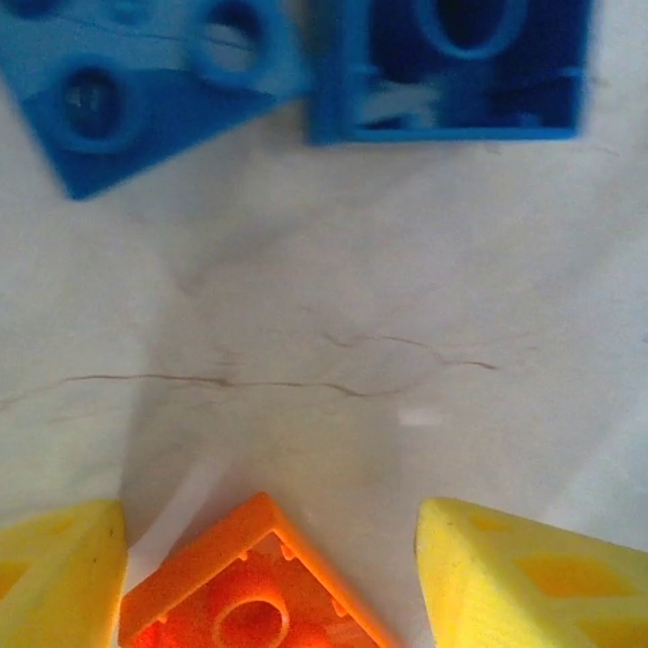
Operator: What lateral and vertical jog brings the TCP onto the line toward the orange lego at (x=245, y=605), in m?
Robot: left by 0.005; down by 0.013
